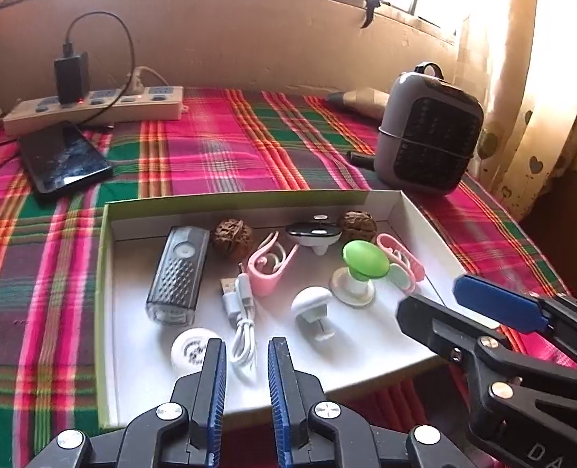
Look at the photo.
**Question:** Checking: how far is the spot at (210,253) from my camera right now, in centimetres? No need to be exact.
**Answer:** 22

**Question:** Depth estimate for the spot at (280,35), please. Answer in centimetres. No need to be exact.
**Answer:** 51

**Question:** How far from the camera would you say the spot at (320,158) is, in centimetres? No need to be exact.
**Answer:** 37

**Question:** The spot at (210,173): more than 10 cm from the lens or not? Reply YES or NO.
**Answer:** YES

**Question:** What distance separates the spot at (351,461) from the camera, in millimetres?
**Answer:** 58

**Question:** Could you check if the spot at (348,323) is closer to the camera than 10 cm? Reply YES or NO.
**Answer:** NO

